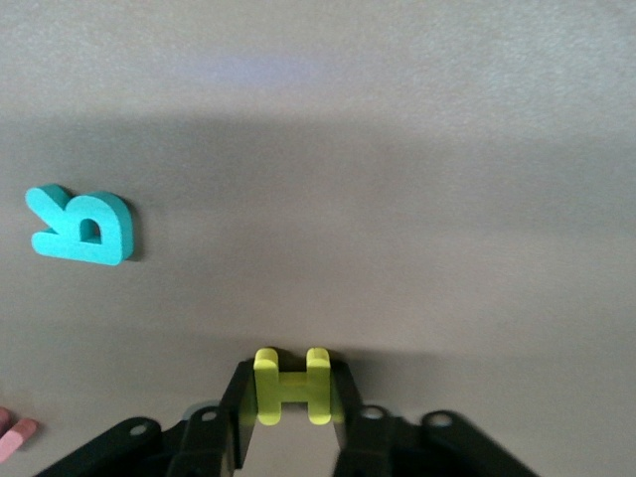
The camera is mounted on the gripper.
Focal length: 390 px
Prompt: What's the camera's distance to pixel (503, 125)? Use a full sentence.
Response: Measured from the camera, pixel (503, 125) is 12.1 cm away.

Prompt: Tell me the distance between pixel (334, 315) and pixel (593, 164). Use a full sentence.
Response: The 3D distance between pixel (334, 315) and pixel (593, 164) comes to 10.1 cm.

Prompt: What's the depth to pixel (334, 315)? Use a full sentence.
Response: Pixel (334, 315) sits 14.8 cm from the camera.

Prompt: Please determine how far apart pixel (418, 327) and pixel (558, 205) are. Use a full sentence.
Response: Between pixel (418, 327) and pixel (558, 205), the distance is 6.4 cm.

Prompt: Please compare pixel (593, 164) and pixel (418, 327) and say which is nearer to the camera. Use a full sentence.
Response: Checking pixel (593, 164) against pixel (418, 327), the one with less depth is pixel (593, 164).

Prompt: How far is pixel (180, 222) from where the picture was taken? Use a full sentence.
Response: Pixel (180, 222) sits 14.0 cm from the camera.

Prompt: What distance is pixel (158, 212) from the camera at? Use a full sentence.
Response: The camera's distance to pixel (158, 212) comes out to 14.0 cm.

